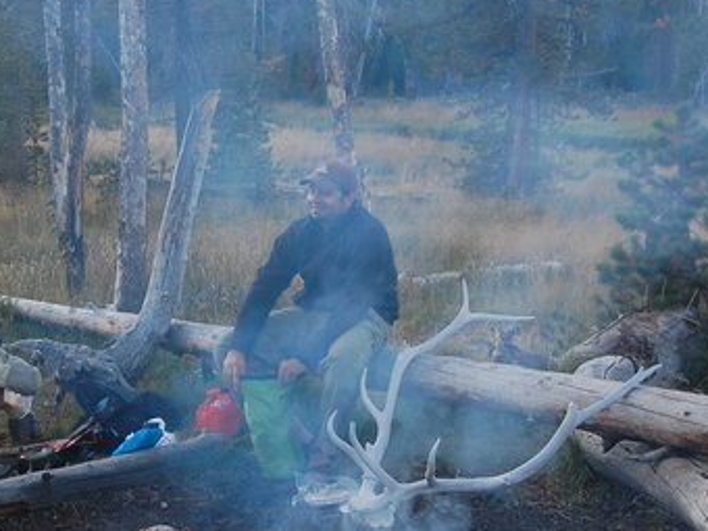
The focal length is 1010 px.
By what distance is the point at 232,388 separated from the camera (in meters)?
6.26

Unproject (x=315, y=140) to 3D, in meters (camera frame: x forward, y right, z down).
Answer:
(29.70, -1.14, -3.61)

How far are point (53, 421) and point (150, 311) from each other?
1240mm

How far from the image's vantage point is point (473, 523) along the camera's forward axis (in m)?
5.39

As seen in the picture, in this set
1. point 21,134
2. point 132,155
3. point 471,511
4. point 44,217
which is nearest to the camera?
point 471,511

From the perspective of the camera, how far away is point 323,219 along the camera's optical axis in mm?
6187

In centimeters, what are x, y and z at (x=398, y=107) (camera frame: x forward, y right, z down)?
(3870, 166, -594)

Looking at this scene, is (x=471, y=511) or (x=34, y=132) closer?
(x=471, y=511)

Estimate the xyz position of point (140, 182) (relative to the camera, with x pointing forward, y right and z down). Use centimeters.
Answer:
(1029, -218, -84)

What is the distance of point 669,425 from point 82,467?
126 inches

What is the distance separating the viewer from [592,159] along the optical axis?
26.1 m

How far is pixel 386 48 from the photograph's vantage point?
138 ft

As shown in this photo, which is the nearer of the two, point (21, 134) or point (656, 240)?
point (656, 240)

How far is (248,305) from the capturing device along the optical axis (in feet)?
20.2

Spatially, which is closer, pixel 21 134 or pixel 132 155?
pixel 132 155

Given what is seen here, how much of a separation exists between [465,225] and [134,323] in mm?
8651

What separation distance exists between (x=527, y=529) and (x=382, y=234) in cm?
197

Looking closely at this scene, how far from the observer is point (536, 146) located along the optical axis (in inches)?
807

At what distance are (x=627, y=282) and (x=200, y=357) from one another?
3311mm

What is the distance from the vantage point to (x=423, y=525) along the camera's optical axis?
200 inches

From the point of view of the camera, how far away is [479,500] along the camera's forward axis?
5.73 metres

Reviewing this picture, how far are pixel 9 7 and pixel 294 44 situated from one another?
20.2 metres

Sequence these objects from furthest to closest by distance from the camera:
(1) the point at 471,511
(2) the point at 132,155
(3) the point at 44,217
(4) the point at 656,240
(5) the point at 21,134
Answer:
(5) the point at 21,134 → (3) the point at 44,217 → (2) the point at 132,155 → (4) the point at 656,240 → (1) the point at 471,511
